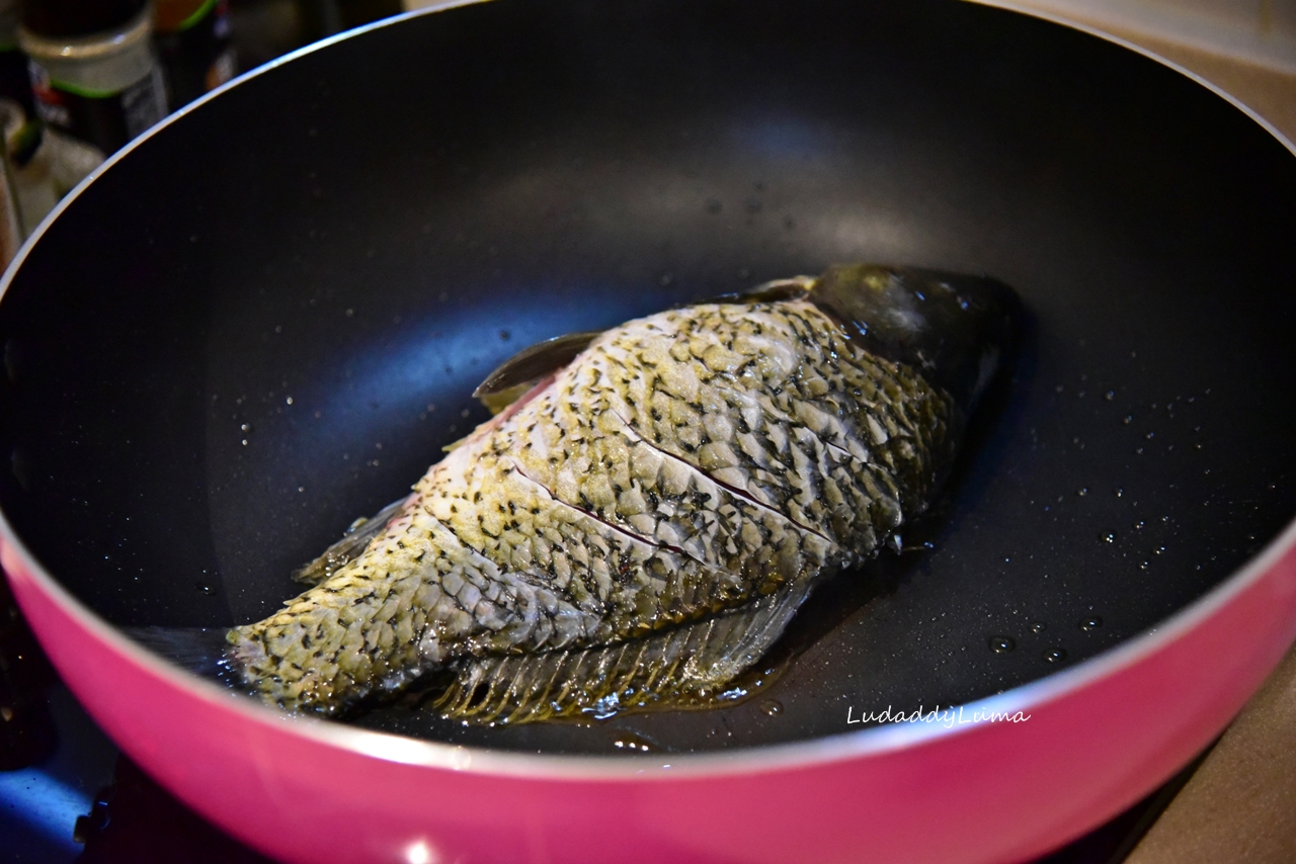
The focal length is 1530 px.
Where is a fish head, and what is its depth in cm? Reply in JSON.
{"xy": [925, 322], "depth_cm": 35.6}
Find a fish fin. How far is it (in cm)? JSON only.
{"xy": [623, 670], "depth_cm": 33.1}
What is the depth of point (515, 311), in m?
0.405
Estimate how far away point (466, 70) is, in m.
0.396
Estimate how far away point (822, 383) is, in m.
0.337
